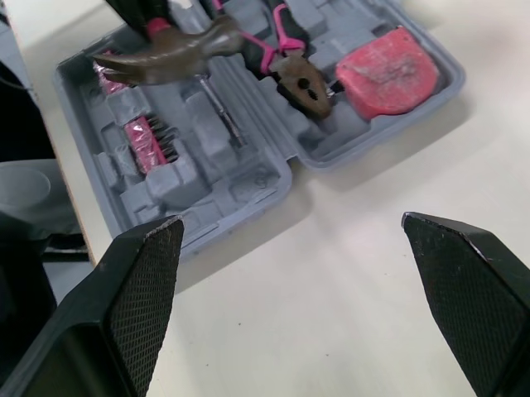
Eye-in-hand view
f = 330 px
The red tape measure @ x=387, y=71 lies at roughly 20.8cm from the camera.
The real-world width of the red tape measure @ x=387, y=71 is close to 5.8cm.
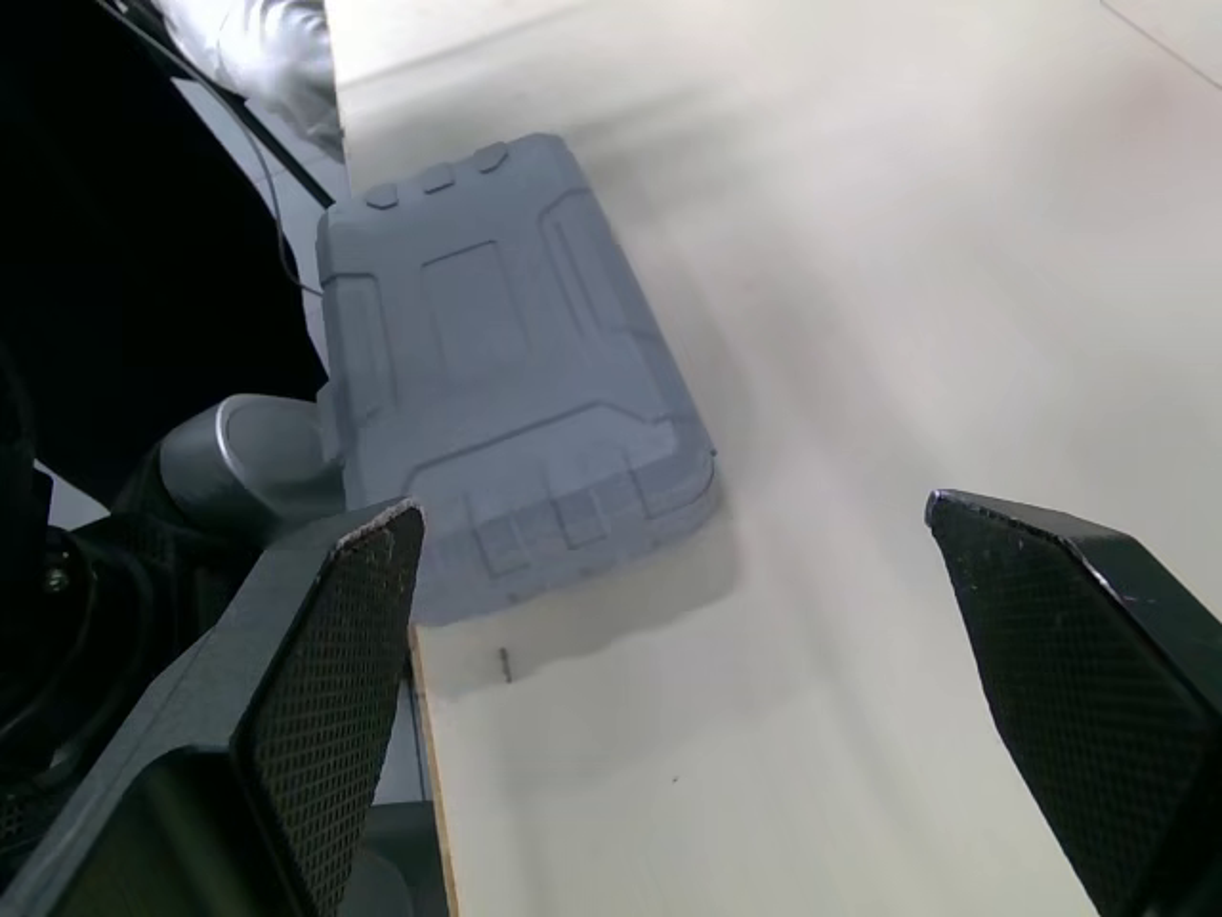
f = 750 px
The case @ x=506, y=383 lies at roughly 24.5cm from the camera.
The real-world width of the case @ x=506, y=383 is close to 11.2cm.
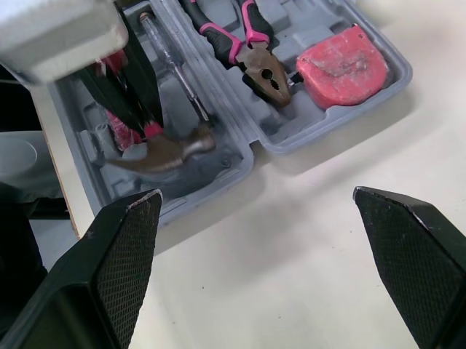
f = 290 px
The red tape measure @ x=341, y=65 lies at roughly 20.3cm from the camera.
